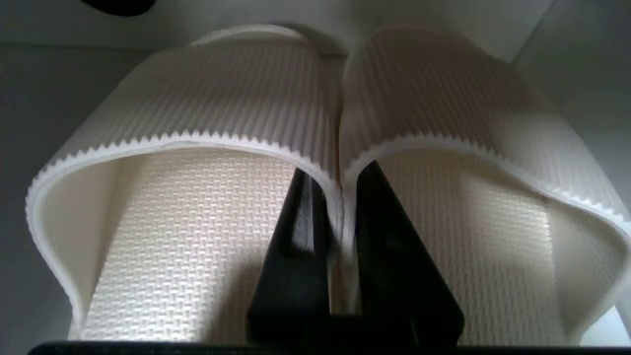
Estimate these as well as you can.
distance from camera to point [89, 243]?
11.2 centimeters.
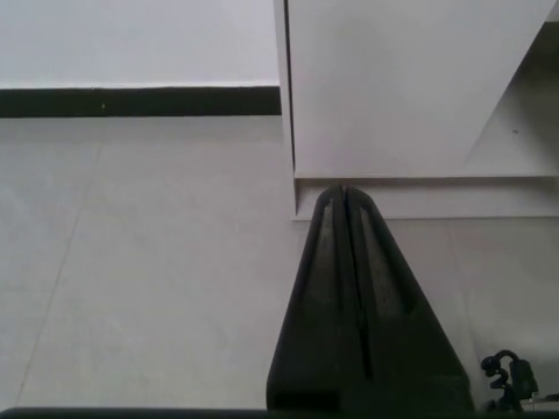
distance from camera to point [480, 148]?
59.9 centimeters.
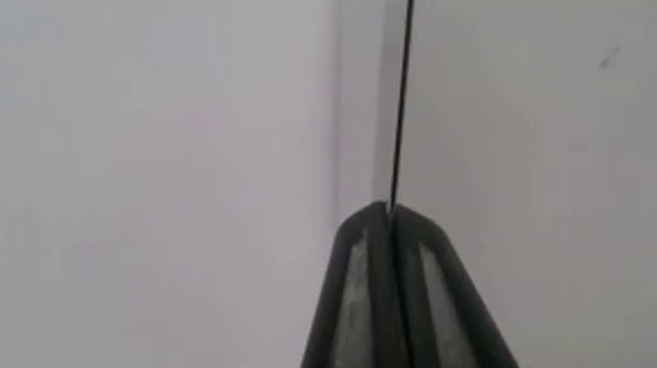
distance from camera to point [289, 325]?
87.4 centimeters.
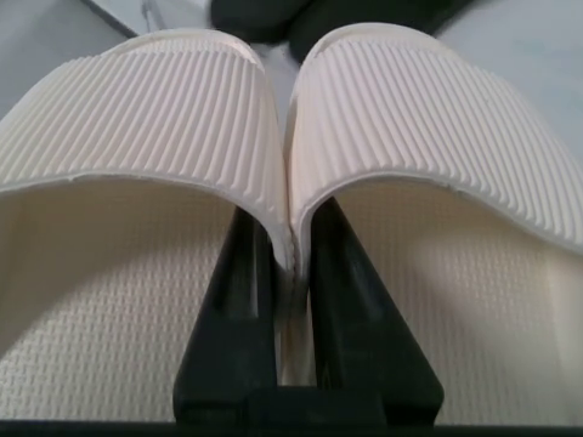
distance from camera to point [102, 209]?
12.8 centimeters.
